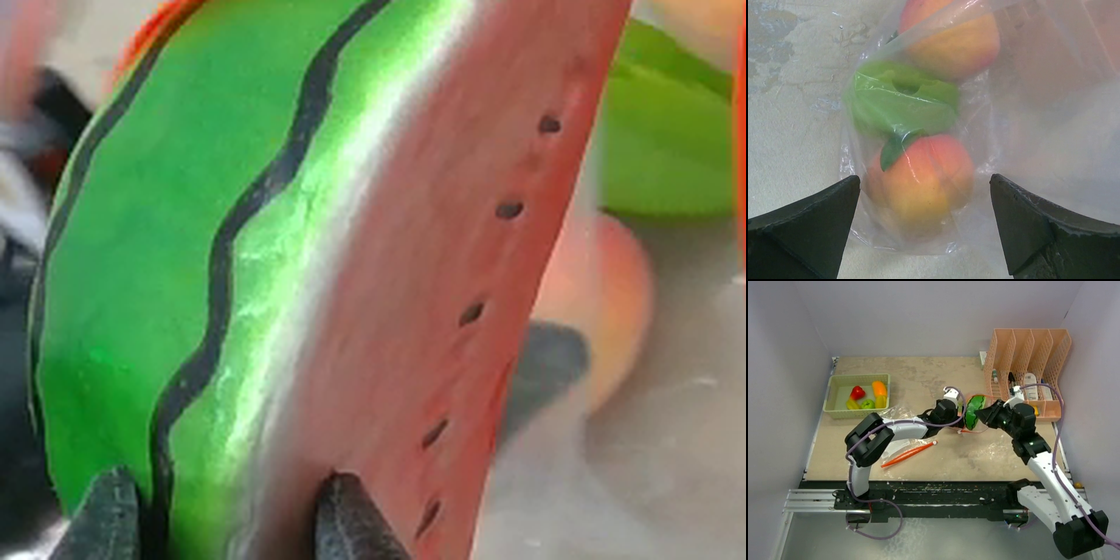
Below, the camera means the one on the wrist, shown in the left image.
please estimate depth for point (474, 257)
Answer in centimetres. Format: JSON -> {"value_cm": 15}
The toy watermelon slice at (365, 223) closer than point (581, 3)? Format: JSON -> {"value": true}
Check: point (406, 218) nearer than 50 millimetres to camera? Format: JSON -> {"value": false}
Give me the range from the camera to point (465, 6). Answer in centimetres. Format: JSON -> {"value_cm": 13}
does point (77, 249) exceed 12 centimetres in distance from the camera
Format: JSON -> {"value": true}
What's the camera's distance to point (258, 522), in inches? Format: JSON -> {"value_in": 5}
